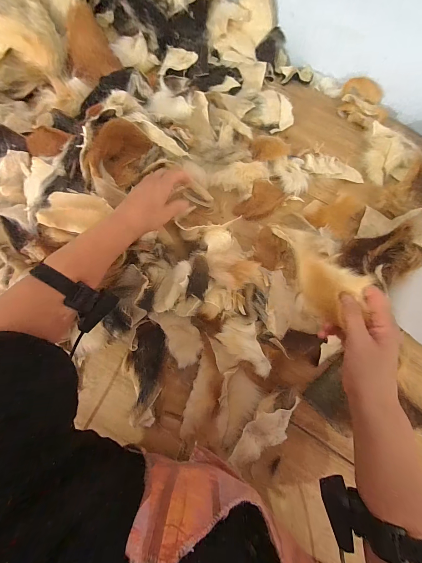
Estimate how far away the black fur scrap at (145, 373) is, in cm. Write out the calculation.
Edge pixels: (150, 320), (134, 426)
Physical size ≈ 18.7 cm
Size in pixels = √((150 − 134)² + (426 − 320)²) = 107 px
Focal length ≈ 260 px
Depth = focal length × physical size ÷ size in pixels = 260 × 18.7 ÷ 107 = 45.4 cm
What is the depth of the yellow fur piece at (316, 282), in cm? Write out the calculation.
Edge pixels: (271, 229), (364, 298)
Physical size ≈ 16.0 cm
Size in pixels = √((364 − 271)² + (298 − 229)²) = 116 px
Depth = focal length × physical size ÷ size in pixels = 260 × 16.0 ÷ 116 = 35.9 cm
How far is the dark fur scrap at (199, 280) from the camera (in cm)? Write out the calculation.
Edge pixels: (203, 254), (194, 297)
Physical size ≈ 7.4 cm
Size in pixels = √((203 − 194)² + (297 − 254)²) = 44 px
Depth = focal length × physical size ÷ size in pixels = 260 × 7.4 ÷ 44 = 43.7 cm
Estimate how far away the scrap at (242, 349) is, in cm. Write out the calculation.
Edge pixels: (225, 320), (271, 368)
Physical size ≈ 11.5 cm
Size in pixels = √((271 − 225)² + (368 − 320)²) = 66 px
Depth = focal length × physical size ÷ size in pixels = 260 × 11.5 ÷ 66 = 45.3 cm
